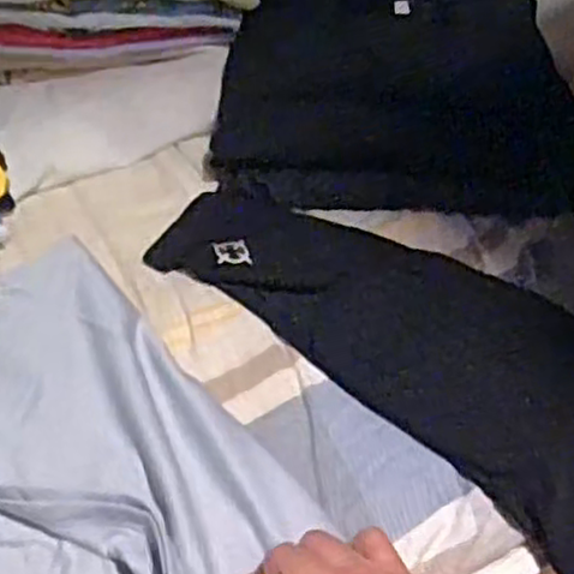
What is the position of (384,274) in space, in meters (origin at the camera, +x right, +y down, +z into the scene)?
(0.071, -0.009, 0.603)

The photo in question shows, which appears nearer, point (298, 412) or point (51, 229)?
point (298, 412)

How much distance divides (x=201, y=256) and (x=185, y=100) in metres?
0.202

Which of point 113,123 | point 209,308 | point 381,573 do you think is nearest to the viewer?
point 381,573

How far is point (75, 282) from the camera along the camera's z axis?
0.592 meters

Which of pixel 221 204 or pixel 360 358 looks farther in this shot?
pixel 221 204

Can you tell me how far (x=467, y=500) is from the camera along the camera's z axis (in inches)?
20.13

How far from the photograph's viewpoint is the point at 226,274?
62.4cm

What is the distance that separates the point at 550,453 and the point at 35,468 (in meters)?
0.316

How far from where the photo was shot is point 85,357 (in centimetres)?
54.2

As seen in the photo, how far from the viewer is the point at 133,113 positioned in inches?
29.68

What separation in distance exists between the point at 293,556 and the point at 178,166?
0.414 metres

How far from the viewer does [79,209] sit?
27.20 inches

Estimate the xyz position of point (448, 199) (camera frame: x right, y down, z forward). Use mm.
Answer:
(131, -71, 672)

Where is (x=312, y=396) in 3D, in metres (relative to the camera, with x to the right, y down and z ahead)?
(0.017, 0.071, 0.541)

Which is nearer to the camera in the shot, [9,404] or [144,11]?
[9,404]

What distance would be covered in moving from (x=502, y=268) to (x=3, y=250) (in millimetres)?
379

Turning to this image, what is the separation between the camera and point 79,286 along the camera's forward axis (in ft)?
1.934

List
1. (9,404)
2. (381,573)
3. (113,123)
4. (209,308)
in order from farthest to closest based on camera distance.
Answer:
1. (113,123)
2. (209,308)
3. (9,404)
4. (381,573)

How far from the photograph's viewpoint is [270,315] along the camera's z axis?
1.939 ft

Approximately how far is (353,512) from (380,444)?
49mm

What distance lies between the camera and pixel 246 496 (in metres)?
0.478

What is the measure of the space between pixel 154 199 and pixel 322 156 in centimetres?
14.5
